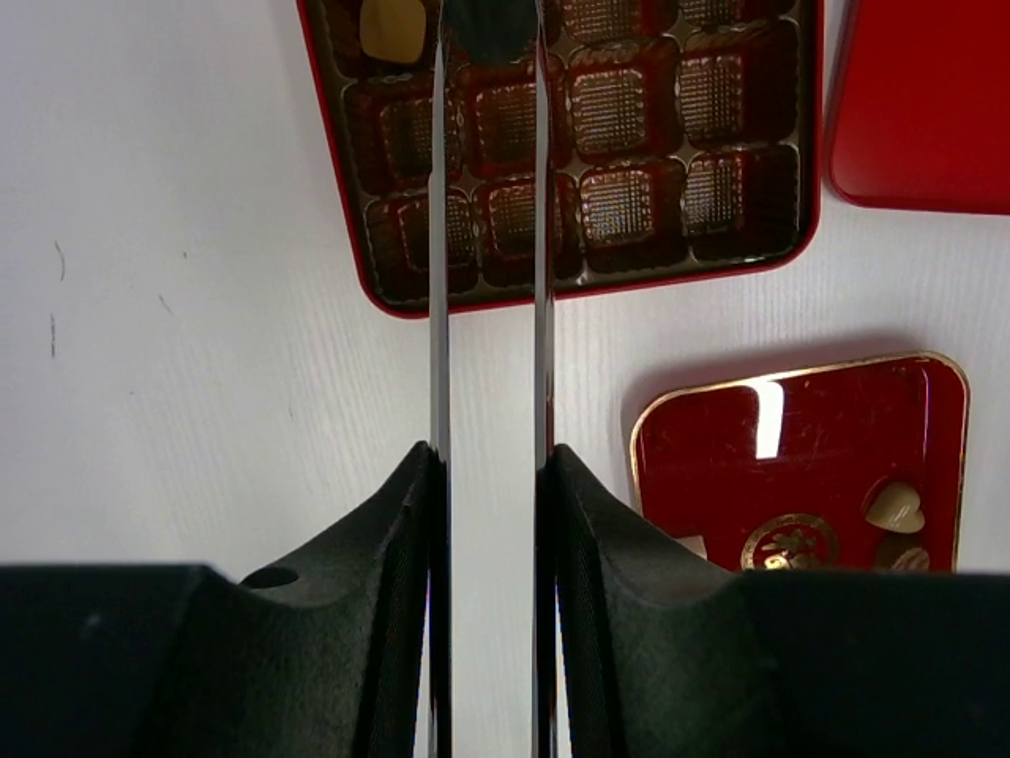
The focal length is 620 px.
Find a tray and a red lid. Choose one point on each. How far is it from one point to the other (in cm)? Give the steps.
Tray: pixel (671, 87), depth ≈ 23.4 cm
Red lid: pixel (766, 472), depth ≈ 33.7 cm
Difference in the image plane ≈ 17.9 cm
Depth difference = 33.7 − 23.4 = 10.3 cm
Straight-line distance = √(difference in the image plane² + depth difference²) = √(17.9² + 10.3²) = 20.7 cm
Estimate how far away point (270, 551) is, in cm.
36.2
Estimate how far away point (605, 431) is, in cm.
33.2
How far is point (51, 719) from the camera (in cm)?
3.0
